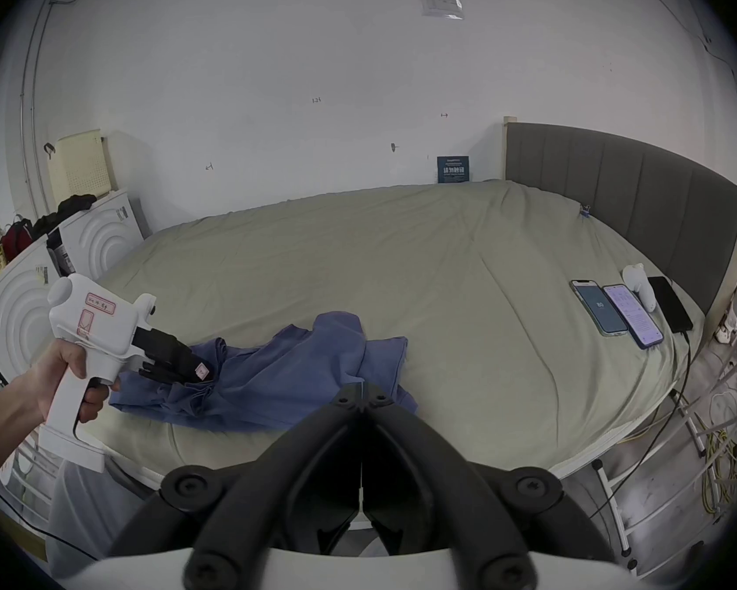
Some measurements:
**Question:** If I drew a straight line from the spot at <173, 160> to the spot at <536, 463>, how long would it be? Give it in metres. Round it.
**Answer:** roughly 1.79 m

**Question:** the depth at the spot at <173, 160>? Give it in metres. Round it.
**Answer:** The depth is 1.00 m.

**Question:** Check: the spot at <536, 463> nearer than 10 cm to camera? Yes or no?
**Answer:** No

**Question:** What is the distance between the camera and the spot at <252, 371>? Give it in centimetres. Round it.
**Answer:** 28 cm from the camera.

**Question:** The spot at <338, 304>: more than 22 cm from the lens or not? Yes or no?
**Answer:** Yes

